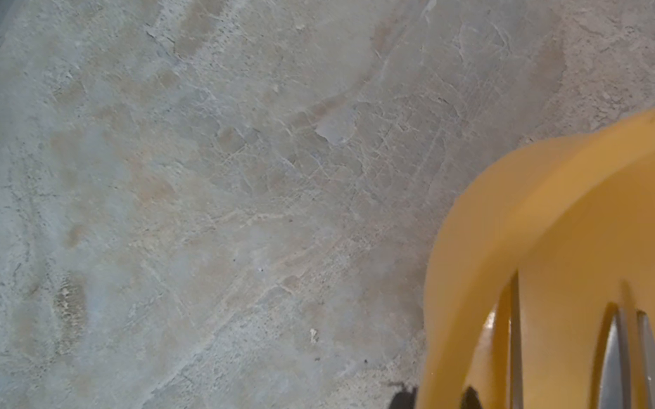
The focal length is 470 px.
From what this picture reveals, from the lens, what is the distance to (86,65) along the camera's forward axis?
21.9 centimetres

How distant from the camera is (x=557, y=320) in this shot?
0.14 meters

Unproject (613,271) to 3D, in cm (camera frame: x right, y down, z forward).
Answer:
(9.0, 2.1, 13.7)

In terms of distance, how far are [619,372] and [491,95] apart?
0.349ft

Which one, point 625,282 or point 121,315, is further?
point 121,315

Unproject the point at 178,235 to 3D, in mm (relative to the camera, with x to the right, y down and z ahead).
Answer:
(-55, 10, 207)

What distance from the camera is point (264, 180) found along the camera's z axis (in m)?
0.20

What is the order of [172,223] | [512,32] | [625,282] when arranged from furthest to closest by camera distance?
[172,223], [512,32], [625,282]

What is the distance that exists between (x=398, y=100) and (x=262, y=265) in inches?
3.18

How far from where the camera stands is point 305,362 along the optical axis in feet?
0.64

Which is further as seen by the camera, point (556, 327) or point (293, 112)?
point (293, 112)

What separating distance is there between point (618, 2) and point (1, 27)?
263 millimetres

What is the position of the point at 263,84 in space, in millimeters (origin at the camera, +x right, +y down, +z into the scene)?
(-25, -47, 204)

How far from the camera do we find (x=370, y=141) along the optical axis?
19.4 centimetres

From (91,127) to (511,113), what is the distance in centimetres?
17.0

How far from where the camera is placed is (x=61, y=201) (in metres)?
0.22

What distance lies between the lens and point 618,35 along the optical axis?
6.88 inches

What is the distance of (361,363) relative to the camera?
0.623ft

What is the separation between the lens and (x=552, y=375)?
14.3 centimetres

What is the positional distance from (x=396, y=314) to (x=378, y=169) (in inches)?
2.11

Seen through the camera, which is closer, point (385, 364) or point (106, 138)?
point (385, 364)

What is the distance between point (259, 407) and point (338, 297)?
0.150 feet

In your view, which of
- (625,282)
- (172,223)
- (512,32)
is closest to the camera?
(625,282)
